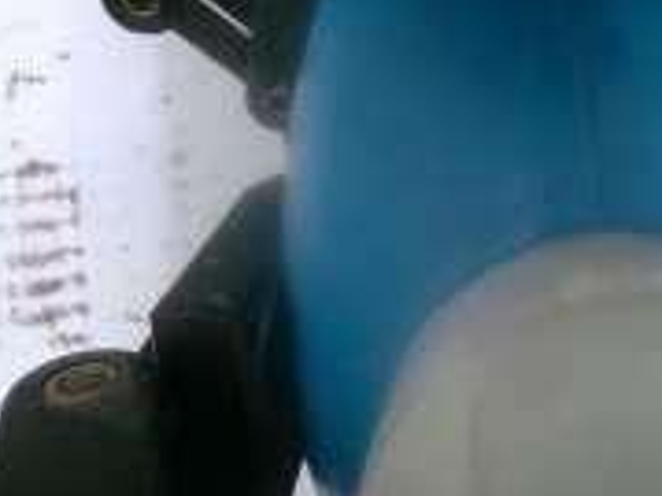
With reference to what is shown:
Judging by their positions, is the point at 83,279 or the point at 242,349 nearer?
the point at 242,349

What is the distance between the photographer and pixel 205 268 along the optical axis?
3.28 inches

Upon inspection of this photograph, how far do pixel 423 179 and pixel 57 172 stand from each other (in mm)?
273

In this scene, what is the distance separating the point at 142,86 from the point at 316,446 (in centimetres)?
25.1

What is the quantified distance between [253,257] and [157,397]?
0.057ft

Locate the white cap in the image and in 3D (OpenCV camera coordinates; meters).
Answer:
(645, 453), at (0.021, 0.014, 0.052)

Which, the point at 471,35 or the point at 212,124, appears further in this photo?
the point at 212,124

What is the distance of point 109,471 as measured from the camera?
66 millimetres

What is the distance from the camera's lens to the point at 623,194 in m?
0.064

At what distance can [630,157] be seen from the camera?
2.55 inches

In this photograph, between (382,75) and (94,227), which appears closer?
(382,75)

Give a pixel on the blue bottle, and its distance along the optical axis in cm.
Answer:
[575,157], 6.5 cm

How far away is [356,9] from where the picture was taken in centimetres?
7.7

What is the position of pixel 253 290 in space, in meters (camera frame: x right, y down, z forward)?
(-0.007, 0.004, 0.080)

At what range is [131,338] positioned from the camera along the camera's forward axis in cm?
32.3

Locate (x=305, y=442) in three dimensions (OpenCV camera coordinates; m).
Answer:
(-0.002, 0.020, 0.085)

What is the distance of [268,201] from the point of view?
96 millimetres

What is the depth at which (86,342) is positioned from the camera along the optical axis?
326mm

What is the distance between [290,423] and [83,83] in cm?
25.6
